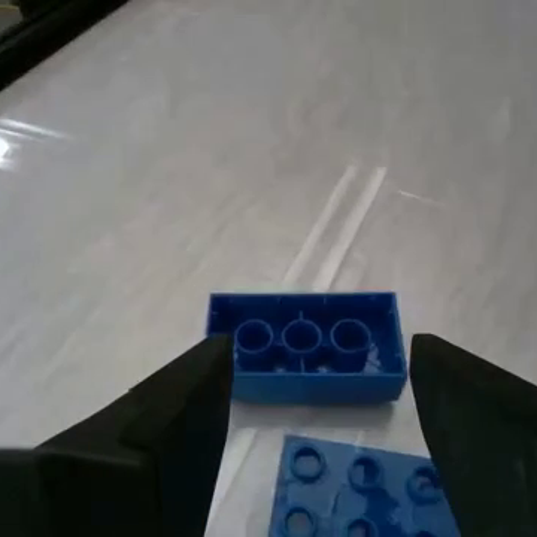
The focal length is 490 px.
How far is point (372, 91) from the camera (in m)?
0.282
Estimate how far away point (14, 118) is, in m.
0.288
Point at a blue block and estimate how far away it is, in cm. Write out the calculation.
Pixel: (319, 343)
Edge pixels: (306, 294), (306, 403)
Size in pixels = 403 - 294 = 109 px
True size: about 3.7 cm
Depth = focal length * true size / size in pixels = 490 * 3.7 / 109 = 16.6 cm
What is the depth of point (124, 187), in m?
0.244
